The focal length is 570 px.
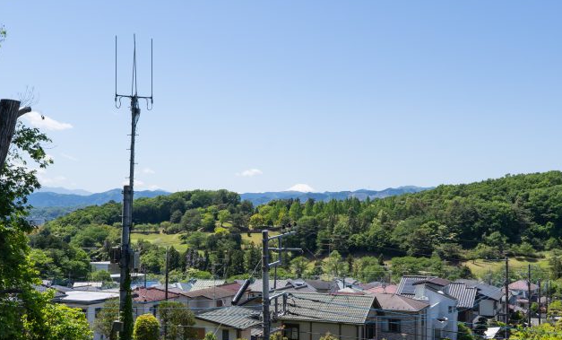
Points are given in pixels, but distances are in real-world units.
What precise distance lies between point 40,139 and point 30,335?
655 centimetres

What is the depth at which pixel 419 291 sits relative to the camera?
108 ft

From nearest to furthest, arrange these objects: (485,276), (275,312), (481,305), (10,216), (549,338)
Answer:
1. (10,216)
2. (275,312)
3. (549,338)
4. (481,305)
5. (485,276)

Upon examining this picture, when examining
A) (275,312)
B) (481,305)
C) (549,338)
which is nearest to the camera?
(275,312)

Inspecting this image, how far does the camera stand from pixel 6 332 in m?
11.7

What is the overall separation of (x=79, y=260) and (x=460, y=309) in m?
45.6

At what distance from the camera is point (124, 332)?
40.4 ft

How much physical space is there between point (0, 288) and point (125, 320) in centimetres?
258

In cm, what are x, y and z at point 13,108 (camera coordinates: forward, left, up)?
(939, 432, 98)

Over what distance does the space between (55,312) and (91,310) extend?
22678mm

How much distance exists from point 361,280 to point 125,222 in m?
57.0

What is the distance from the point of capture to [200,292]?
42.8 metres

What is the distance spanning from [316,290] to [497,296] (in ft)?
50.4

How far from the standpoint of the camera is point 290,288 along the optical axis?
3954 centimetres

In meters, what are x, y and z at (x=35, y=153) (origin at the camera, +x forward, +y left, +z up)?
(9.81, 4.16, 0.27)

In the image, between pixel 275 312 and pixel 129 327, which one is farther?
pixel 275 312

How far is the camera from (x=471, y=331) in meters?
35.6

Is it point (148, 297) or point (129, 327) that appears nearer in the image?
point (129, 327)

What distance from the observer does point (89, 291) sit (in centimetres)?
4167

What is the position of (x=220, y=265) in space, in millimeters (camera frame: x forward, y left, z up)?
(74581, 7969, -12471)

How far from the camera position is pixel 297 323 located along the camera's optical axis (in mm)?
26627

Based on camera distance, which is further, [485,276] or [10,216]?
[485,276]

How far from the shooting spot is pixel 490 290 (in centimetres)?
4826
